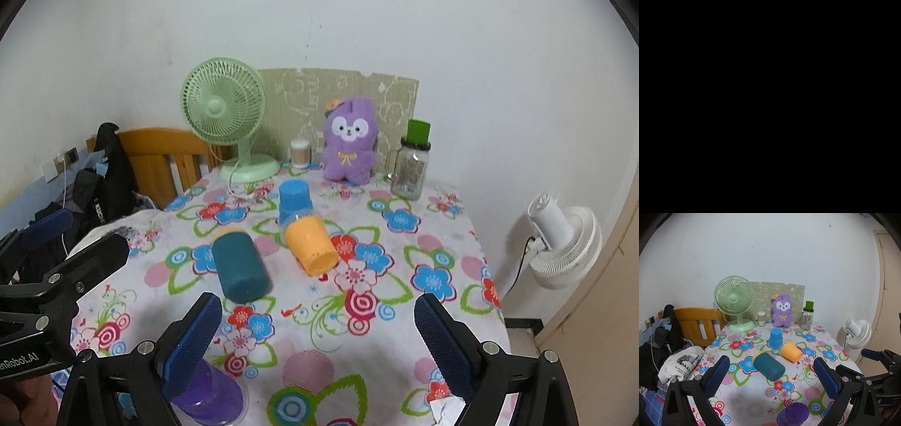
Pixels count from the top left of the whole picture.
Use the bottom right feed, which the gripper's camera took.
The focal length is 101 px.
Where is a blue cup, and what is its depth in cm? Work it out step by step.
Position in the image: (776, 338)
Opposite edges: (774, 348), (778, 328)
Span in the image = √((778 - 774)² + (348 - 328)²) = 20 px
Real span ≈ 9.5 cm
Distance = focal length × real span / span in the image = 101 × 9.5 / 20 = 48.0 cm
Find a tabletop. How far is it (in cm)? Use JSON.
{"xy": [819, 344], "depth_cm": 50.0}
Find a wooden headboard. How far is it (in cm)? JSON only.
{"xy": [699, 321], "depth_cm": 71.1}
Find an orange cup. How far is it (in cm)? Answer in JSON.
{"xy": [790, 351], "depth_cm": 37.1}
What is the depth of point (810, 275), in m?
0.63
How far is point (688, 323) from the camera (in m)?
0.68
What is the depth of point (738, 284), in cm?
44.9
